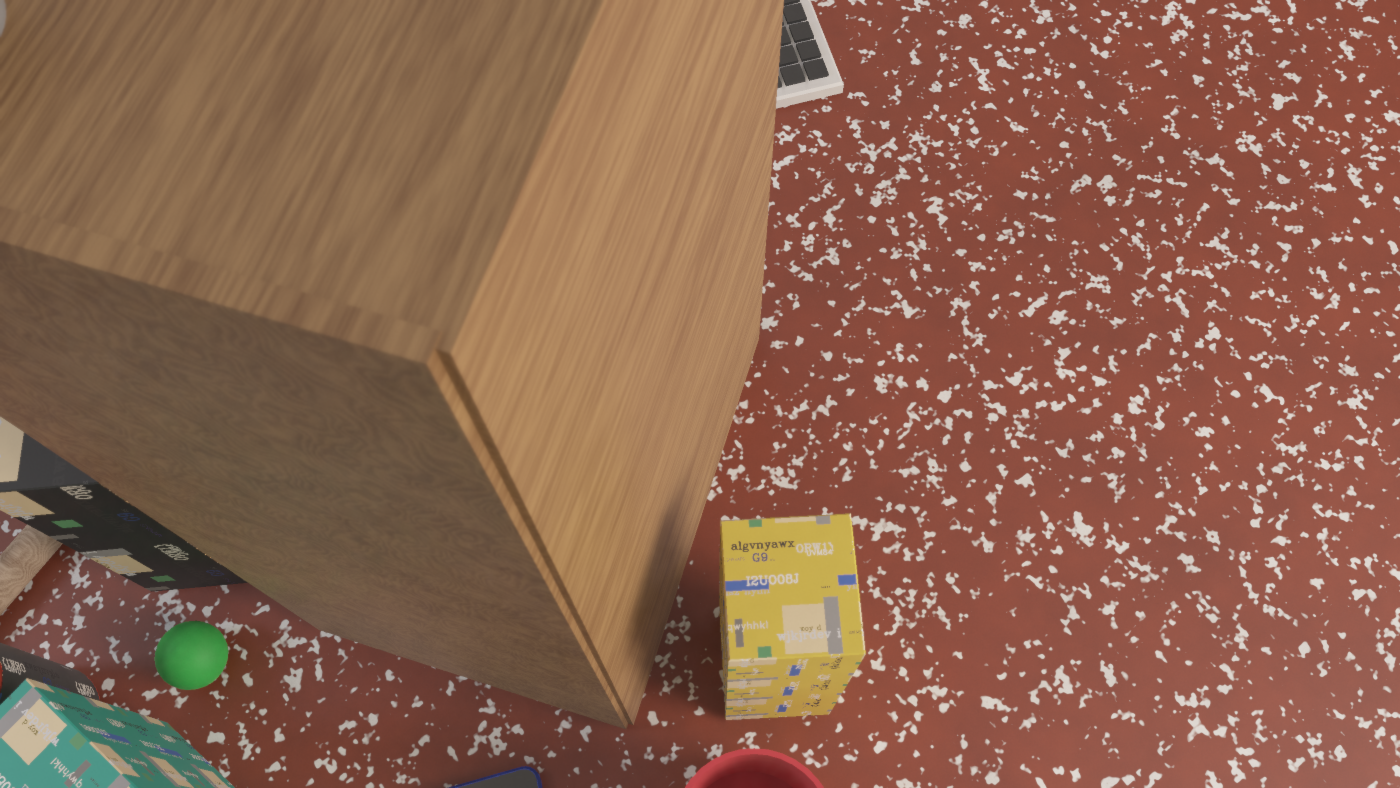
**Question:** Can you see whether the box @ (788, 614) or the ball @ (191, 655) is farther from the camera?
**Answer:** the ball

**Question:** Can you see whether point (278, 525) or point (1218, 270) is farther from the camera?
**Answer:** point (1218, 270)

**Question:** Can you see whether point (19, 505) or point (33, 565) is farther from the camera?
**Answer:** point (33, 565)

